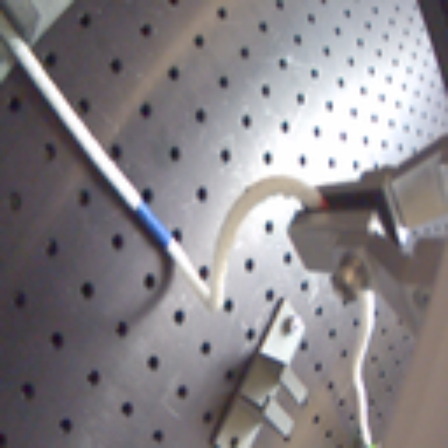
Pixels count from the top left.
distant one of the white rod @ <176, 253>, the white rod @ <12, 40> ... white rod @ <176, 253>
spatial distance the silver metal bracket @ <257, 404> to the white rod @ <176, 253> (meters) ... 0.087
